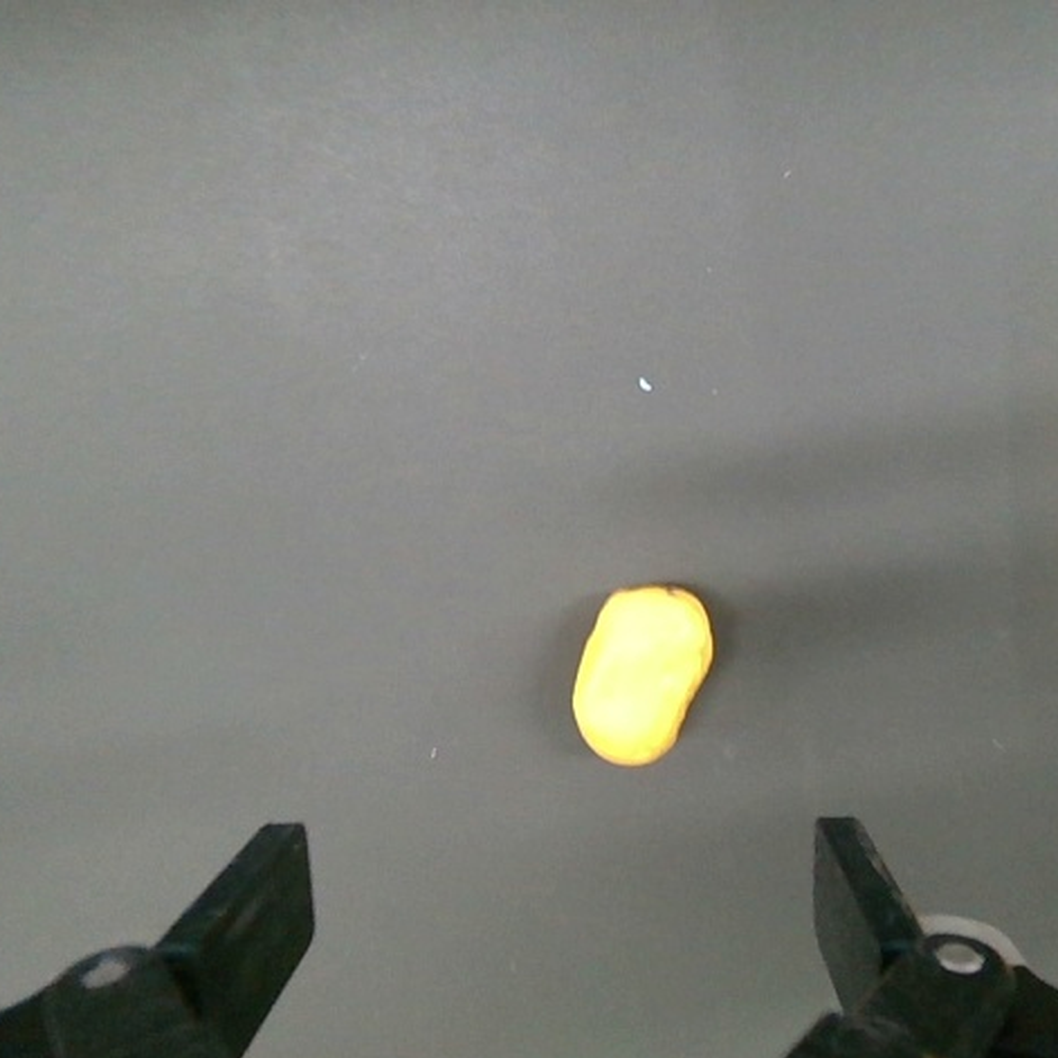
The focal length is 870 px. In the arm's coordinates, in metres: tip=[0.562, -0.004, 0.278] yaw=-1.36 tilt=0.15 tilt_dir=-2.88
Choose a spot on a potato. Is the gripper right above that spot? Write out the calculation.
Potato: at (645, 663)
Spot straight below the gripper: (594, 537)
Offset right in the image: about 0.024 m
Offset up in the image: about -0.056 m
Image right, in the arm's axes = (cos(yaw), sin(yaw)) = (cos(-1.36), sin(-1.36)) = (0.209, -0.978)
Image up, in the arm's axes = (-sin(yaw), cos(yaw)) = (0.978, 0.209)
Move = offset right * image right + offset up * image up = 0.024 * (0.209, -0.978) + (-0.056) * (0.978, 0.209) = (-0.050, -0.035) m
Target = tip + move = (0.562, -0.004) + (-0.050, -0.035) = (0.512, -0.039) m
Distance to move = sqrt((-0.050)^2 + (-0.035)^2) = 0.061 m
Lined up (within 0.02 m)? 0.061 >= 0.02, so no
